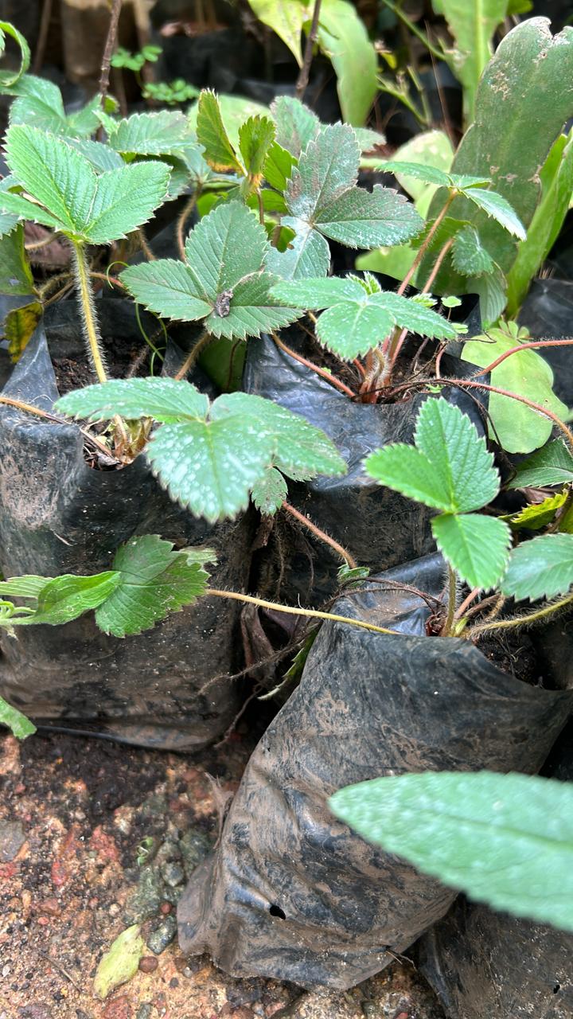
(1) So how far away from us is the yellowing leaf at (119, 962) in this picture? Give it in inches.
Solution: 16.2 in
